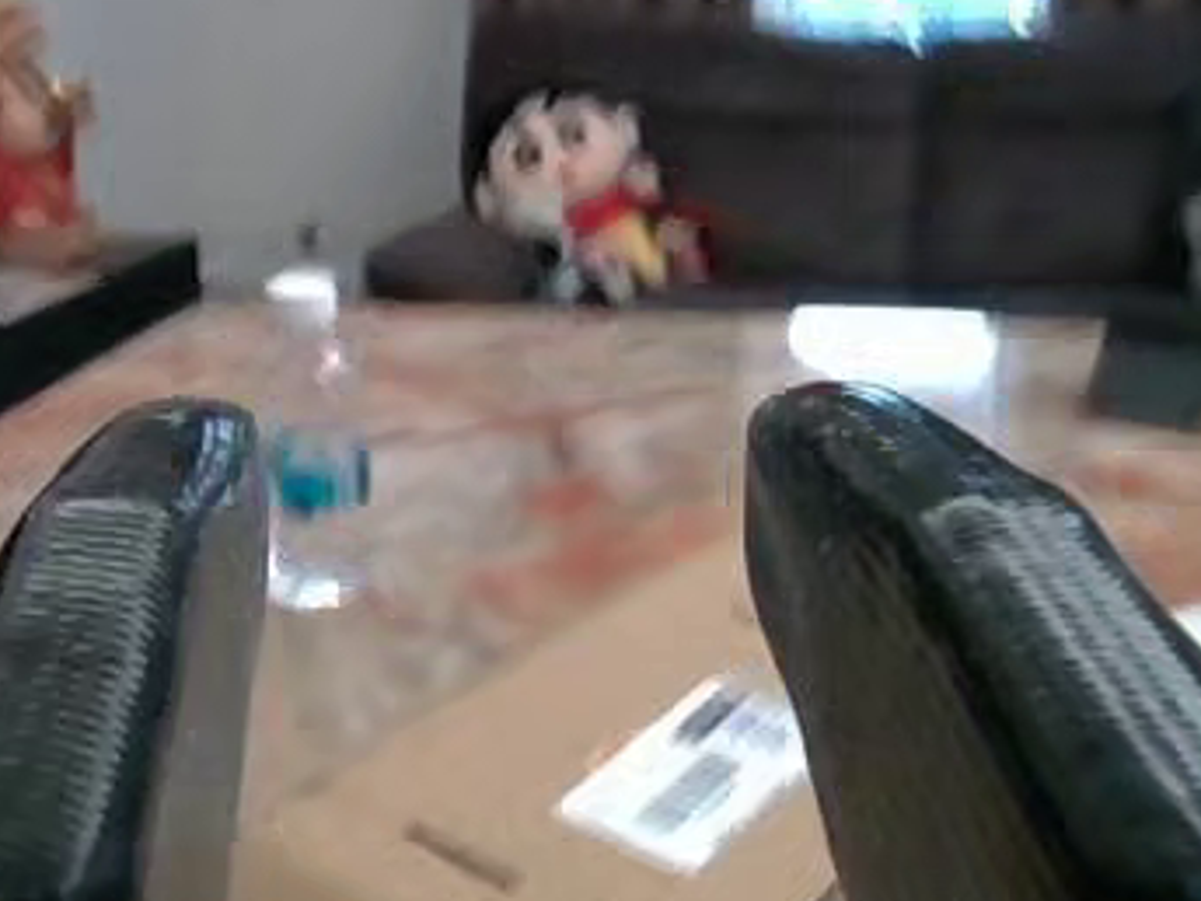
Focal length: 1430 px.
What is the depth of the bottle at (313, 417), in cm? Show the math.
Real size ≈ 3.7 cm
Opposite edges: (267, 417), (357, 417)
Size in pixels = 357 - 267 = 90 px
Distance = focal length * real size / size in pixels = 1430 * 3.7 / 90 = 58.8 cm
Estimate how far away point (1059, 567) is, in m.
0.068
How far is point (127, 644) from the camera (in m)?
0.065
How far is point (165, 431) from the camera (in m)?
0.090
